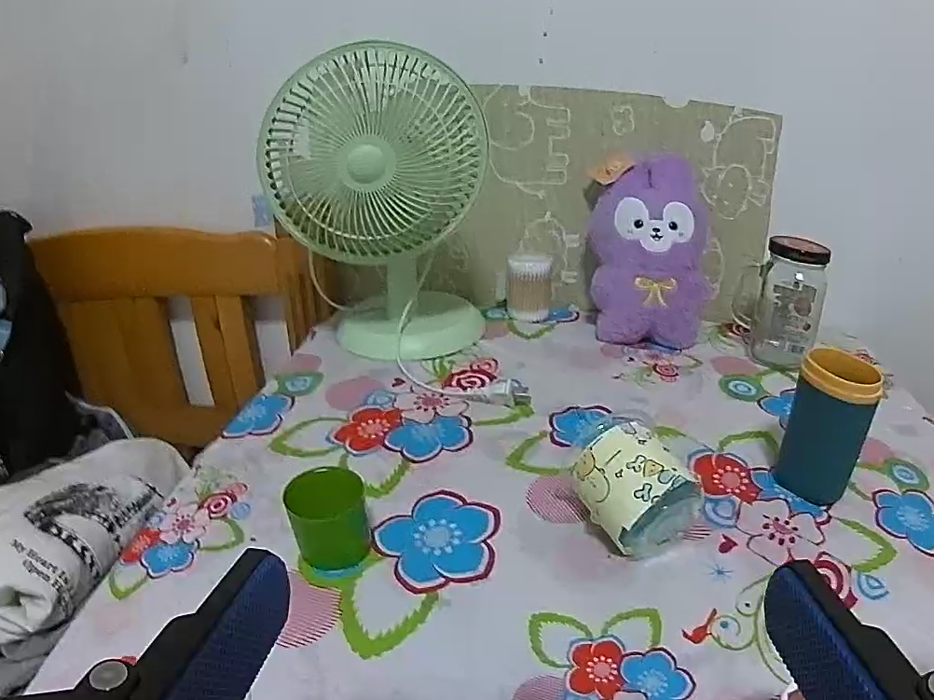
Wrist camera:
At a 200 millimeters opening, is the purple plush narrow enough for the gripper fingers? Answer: yes
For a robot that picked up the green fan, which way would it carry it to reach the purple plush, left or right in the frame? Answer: right
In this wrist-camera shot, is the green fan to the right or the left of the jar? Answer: left
